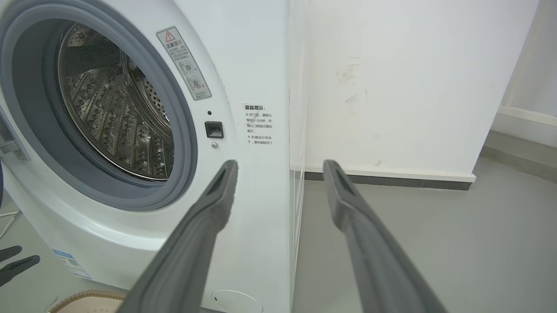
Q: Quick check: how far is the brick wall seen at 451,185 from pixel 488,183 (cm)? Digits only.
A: not in this picture
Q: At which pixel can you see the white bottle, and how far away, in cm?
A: not in the image
